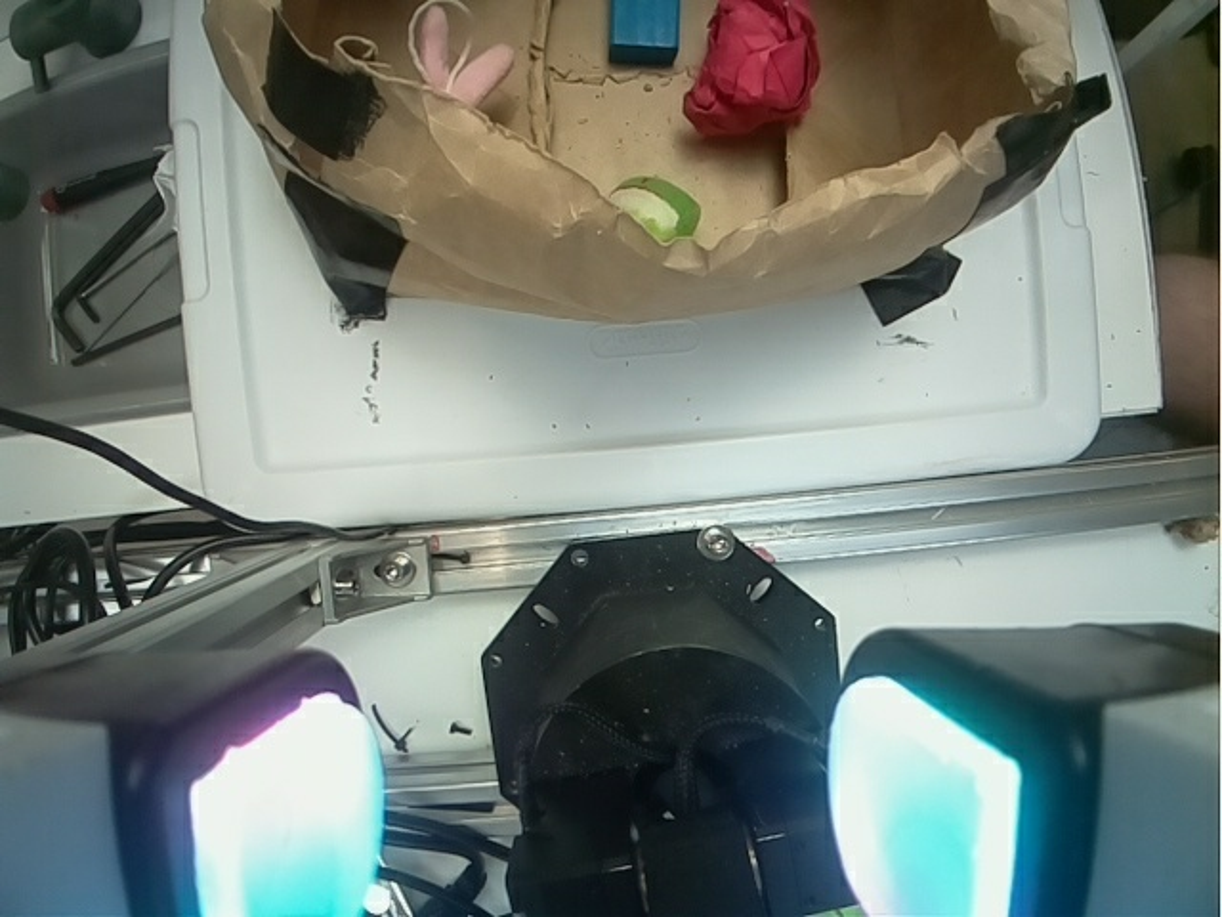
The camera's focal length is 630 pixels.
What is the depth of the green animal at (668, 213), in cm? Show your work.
Actual size ≈ 3.5 cm
Edge pixels: (631, 180), (692, 235)
Apparent size = √((692 - 631)² + (235 - 180)²) = 82 px
Distance from the camera = focal length × actual size / apparent size = 630 × 3.5 / 82 = 26.9 cm
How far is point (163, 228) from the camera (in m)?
0.285
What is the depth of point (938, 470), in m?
0.276
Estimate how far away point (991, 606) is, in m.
0.275
